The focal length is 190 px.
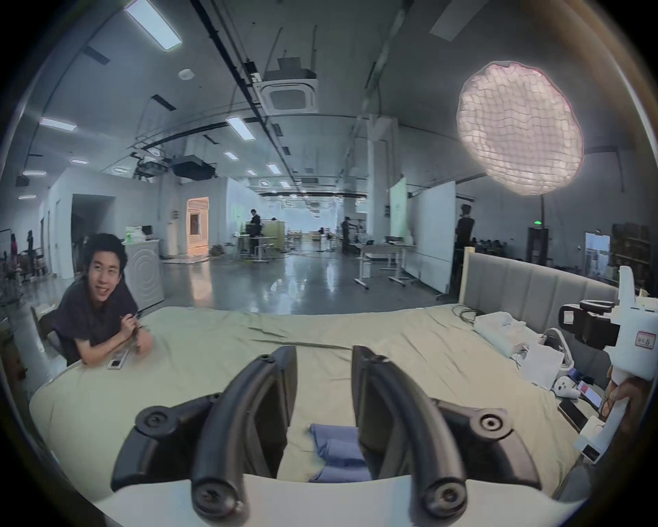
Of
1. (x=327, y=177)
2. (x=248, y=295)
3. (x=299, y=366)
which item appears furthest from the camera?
(x=327, y=177)

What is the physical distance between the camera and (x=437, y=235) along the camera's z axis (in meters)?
2.94

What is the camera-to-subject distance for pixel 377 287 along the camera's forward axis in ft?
11.04

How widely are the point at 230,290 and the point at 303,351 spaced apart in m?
2.76

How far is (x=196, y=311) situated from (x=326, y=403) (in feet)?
3.00

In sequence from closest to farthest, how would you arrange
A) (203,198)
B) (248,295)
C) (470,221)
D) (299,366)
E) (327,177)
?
(299,366), (248,295), (470,221), (203,198), (327,177)

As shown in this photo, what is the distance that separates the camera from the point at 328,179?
733.8cm

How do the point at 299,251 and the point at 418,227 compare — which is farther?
the point at 299,251

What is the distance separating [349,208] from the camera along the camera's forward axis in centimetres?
707.5

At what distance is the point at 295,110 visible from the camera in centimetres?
288.1

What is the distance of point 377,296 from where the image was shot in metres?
2.81

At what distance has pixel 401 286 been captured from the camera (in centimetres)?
339.5

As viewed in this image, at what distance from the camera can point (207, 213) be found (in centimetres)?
633.5

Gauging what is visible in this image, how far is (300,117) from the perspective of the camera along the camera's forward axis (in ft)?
17.42

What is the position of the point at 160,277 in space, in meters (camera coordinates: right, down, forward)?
(-2.248, 0.168, 1.959)

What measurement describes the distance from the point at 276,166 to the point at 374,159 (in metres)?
3.73

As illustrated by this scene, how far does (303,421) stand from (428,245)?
351.5 centimetres

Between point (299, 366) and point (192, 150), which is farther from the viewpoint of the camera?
point (192, 150)

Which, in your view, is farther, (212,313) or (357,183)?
(357,183)

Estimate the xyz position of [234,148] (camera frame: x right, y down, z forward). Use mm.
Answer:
(-3527, -4323, 5897)

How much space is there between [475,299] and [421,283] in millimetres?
2786

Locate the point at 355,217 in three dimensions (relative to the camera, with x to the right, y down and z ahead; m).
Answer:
(0.984, -1.782, 7.129)

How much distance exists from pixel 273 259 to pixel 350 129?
5.19 metres
